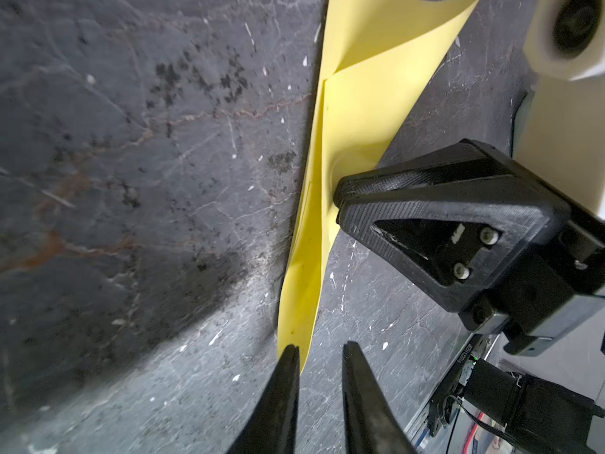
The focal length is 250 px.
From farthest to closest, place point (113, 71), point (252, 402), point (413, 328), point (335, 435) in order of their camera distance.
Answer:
point (413, 328)
point (335, 435)
point (252, 402)
point (113, 71)

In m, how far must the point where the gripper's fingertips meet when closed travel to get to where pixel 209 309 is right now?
0.05

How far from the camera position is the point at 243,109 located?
94 millimetres

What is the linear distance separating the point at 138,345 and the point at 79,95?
74mm

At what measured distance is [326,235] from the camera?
0.423ft

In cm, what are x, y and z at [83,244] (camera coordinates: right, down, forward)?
(-6.2, 0.4, 7.8)

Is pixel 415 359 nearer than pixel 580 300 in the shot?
No

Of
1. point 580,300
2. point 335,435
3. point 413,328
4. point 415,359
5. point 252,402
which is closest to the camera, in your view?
point 580,300

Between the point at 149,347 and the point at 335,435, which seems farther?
the point at 335,435

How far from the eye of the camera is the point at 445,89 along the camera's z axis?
174 millimetres

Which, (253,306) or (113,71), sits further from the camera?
(253,306)

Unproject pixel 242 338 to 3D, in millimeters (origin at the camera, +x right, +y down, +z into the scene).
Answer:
(-26, 47, 120)

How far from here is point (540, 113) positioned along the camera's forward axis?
0.357 feet

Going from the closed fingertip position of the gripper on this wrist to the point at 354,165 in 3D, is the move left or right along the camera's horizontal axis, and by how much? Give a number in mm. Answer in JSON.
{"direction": "right", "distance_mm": 21}

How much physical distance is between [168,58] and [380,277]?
0.16 m

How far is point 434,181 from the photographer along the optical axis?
12.5 cm

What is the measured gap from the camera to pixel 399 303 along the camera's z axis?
0.688 ft

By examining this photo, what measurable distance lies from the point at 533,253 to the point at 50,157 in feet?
0.56

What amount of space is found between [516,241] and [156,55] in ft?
0.47

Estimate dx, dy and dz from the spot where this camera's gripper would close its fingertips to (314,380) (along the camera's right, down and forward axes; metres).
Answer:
(0.001, 0.042, 0.066)

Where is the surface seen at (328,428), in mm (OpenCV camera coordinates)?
(19, 134, 186)

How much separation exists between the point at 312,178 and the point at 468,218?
69 mm

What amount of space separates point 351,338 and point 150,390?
0.12 metres

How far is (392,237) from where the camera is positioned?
4.78 inches

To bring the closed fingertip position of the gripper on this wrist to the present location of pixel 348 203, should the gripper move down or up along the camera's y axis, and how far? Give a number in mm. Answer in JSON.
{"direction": "up", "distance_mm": 56}

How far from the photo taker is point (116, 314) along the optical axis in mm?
88

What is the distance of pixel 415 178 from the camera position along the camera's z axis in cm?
12.4
